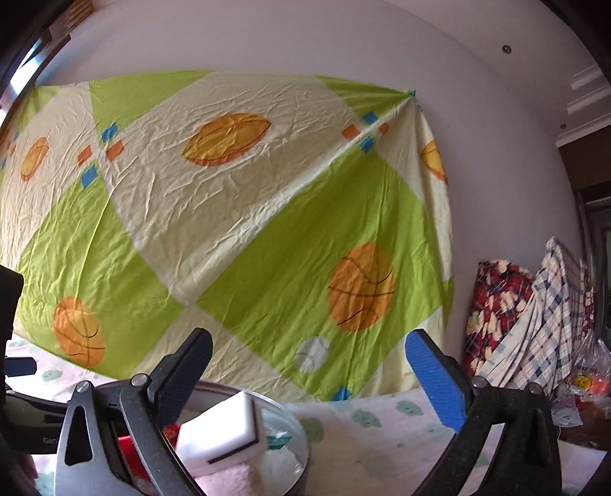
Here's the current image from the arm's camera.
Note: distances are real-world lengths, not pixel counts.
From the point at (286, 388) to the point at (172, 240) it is 32 cm.
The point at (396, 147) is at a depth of 47 cm.
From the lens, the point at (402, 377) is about 43 cm away.
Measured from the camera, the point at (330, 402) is 38 cm away.
